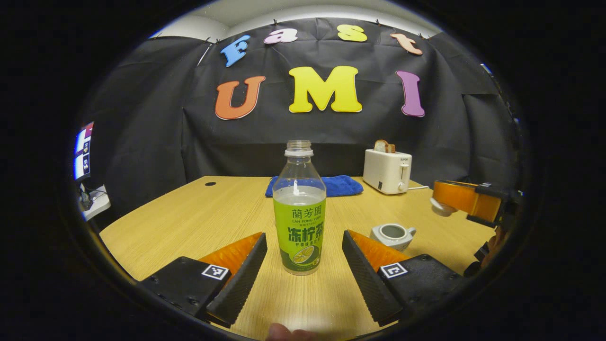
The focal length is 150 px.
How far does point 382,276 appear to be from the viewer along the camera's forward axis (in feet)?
0.207

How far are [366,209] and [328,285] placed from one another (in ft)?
0.873

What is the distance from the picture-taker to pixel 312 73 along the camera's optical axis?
57.1cm

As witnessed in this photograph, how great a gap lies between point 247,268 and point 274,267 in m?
0.127

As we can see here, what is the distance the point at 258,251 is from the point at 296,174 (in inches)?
3.59

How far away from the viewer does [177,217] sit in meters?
0.281

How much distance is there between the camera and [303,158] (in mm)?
146

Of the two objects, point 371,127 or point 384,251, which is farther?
point 371,127

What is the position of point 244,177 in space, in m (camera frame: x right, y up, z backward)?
(-0.278, -0.016, -0.677)

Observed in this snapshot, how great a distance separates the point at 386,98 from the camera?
1.861 feet

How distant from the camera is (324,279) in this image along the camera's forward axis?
0.160 meters

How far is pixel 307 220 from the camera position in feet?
0.470

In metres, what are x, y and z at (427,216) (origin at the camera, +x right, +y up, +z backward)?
(0.333, -0.128, -0.286)

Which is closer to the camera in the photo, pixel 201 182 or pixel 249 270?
pixel 249 270

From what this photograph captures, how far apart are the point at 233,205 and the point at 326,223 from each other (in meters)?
0.261

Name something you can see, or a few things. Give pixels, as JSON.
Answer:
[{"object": "small white open teapot", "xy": [392, 235]}, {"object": "clear green-labelled water bottle", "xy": [299, 208]}]

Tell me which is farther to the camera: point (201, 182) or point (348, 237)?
point (201, 182)

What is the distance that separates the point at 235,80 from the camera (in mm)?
608
